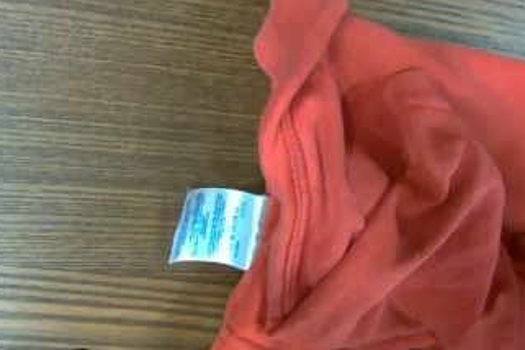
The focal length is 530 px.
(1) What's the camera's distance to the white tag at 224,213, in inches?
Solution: Roughly 8.6 in.
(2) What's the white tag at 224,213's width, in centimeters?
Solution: Roughly 3.3 cm.
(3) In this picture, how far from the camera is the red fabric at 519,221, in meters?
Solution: Roughly 0.246 m.
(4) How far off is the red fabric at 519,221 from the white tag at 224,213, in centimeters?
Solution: Roughly 13.9 cm.
